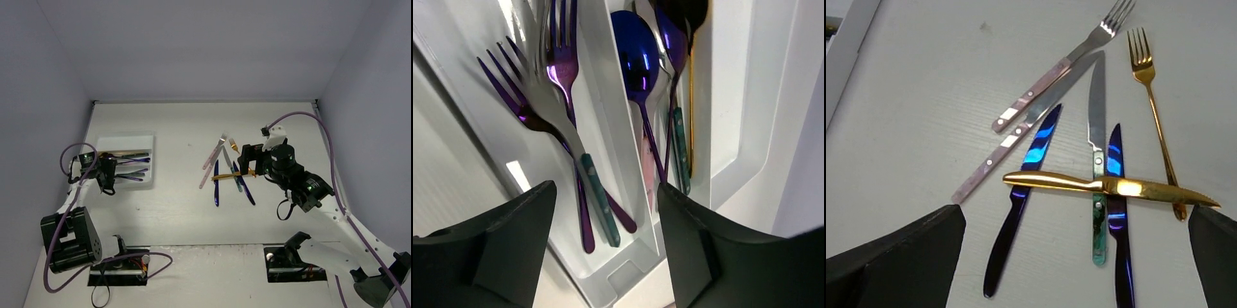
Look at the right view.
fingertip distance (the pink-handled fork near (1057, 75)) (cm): 30.2
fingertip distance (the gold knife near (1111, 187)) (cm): 23.1
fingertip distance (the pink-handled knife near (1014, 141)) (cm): 27.5
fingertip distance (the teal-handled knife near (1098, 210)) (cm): 23.1
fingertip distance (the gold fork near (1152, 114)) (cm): 27.6
